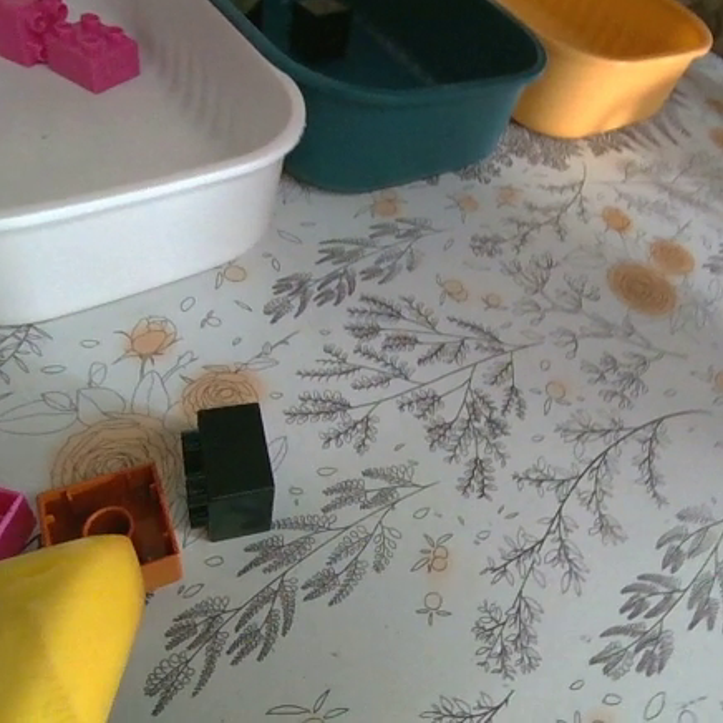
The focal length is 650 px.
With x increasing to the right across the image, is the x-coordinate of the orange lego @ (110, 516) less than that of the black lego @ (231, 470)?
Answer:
yes
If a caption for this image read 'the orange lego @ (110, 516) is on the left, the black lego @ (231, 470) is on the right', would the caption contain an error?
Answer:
no
